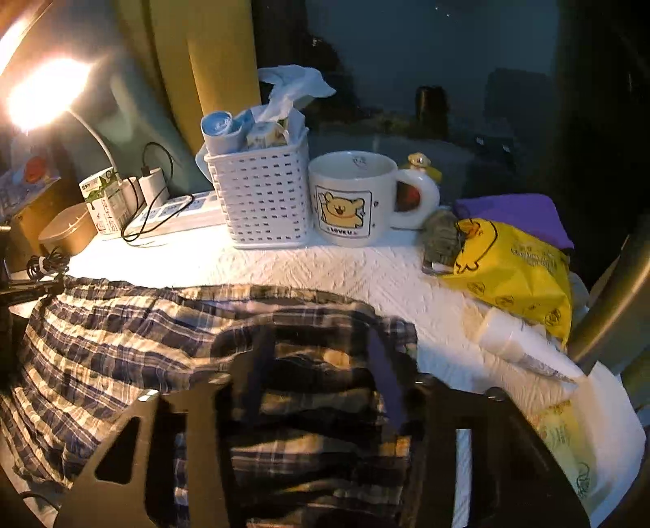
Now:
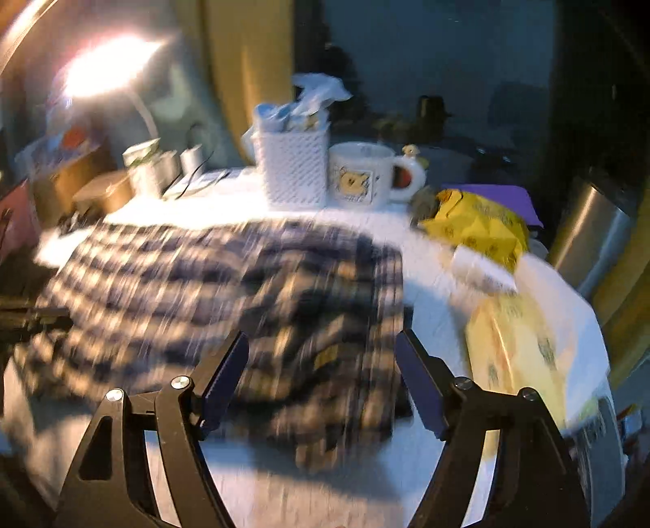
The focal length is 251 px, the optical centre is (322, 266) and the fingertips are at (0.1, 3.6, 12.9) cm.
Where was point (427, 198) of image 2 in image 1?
[447, 232]
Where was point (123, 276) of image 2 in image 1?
[74, 360]
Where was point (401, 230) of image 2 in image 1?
[411, 278]
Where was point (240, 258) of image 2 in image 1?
[188, 352]
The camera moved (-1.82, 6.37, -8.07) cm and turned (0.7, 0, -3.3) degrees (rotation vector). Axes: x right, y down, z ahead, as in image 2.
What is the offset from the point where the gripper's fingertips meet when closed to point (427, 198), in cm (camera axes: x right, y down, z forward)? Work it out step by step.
Same point in image 1: (447, 232)
Lens distortion: too large to triangulate
Estimated depth: about 29.6 cm
Right of the camera: about 13.7 cm
Down from the camera: about -8.8 cm
From the fingertips = (right, down, depth) - fingertips = (13.7, -8.8, 29.6) - (0.1, 3.6, 12.9) = (13.6, -12.4, 16.7) cm
Would the fingertips close on that exact spot? no
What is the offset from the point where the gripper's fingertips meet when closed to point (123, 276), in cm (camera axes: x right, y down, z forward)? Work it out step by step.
Same point in image 1: (74, 360)
Lens distortion: too large to triangulate
Estimated depth: about 22.0 cm
Right of the camera: about -22.8 cm
Down from the camera: about 1.2 cm
From the fingertips = (right, down, depth) - fingertips = (-22.8, 1.2, 22.0) - (0.1, 3.6, 12.9) = (-22.9, -2.4, 9.1) cm
Would the fingertips close on that exact spot? no
